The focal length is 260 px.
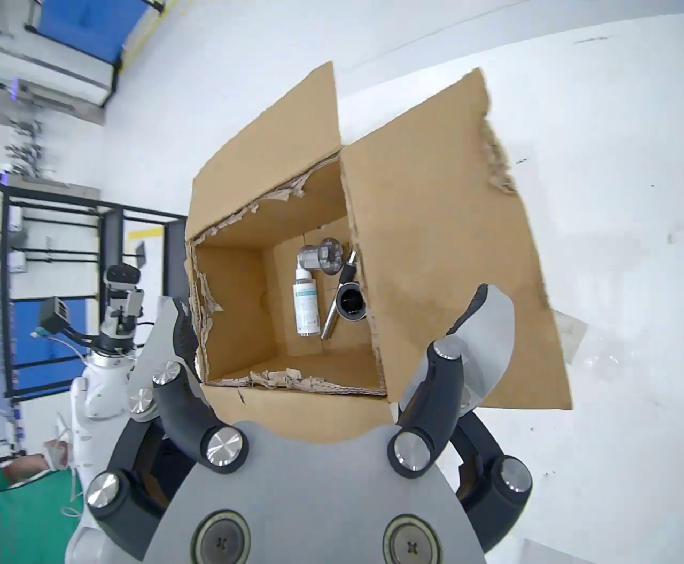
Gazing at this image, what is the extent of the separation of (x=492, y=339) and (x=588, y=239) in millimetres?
278

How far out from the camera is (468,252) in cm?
17.4

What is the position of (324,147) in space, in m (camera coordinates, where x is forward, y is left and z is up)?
(0.251, 0.001, 0.126)

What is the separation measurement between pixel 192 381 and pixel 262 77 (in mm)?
1994

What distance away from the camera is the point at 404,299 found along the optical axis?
0.20 meters

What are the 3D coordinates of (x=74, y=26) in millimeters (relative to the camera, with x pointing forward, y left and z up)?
(2472, 2743, 2762)

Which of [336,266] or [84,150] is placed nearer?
[336,266]

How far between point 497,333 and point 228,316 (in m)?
0.42

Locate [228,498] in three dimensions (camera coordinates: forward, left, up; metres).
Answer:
(0.051, 0.019, -0.046)

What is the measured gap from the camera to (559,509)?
0.25 m

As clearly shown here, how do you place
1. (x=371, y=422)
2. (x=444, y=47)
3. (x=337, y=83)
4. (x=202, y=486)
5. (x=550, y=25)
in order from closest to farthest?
(x=202, y=486)
(x=371, y=422)
(x=550, y=25)
(x=444, y=47)
(x=337, y=83)

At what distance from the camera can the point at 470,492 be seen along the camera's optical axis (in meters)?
0.07

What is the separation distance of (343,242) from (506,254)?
27.6 cm

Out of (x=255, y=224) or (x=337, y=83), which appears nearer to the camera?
(x=255, y=224)

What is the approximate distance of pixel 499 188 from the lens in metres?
0.16

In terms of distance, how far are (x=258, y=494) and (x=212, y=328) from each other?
1.290 feet

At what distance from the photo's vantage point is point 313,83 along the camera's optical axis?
0.28 m

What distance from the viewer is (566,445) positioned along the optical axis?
9.89 inches

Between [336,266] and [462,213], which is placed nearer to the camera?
[462,213]

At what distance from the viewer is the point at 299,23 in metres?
1.37

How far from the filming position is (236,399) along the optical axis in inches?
13.14

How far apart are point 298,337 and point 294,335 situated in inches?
0.48

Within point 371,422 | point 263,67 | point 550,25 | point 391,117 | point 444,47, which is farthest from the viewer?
point 263,67
